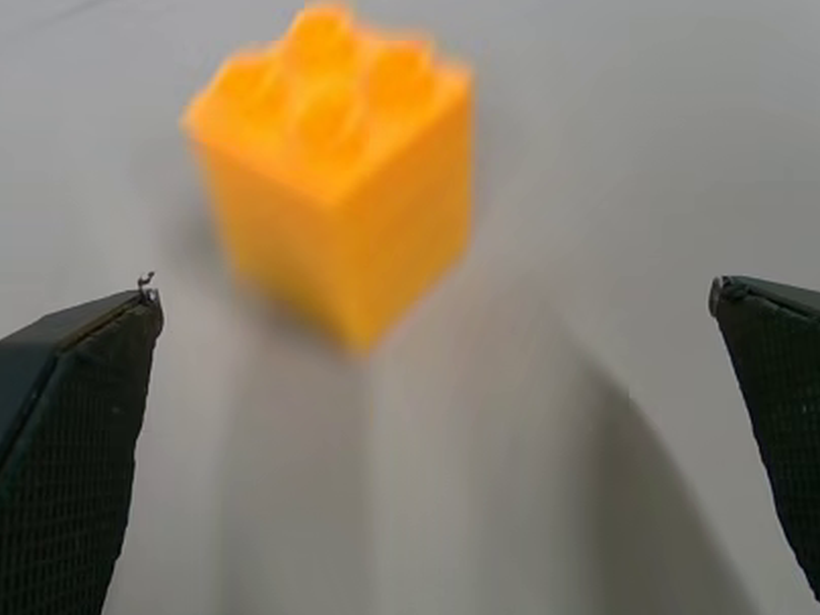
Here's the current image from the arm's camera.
<question>Determine the physical width of the yellow-orange cube. Reply in plain English.</question>
<answer>A gripper closing on the yellow-orange cube needs an opening of about 0.050 m.</answer>
<question>Find the distance between the yellow-orange cube and the camera. Reply in plain English.</question>
<answer>The camera sees the yellow-orange cube at a depth of 0.109 m.</answer>
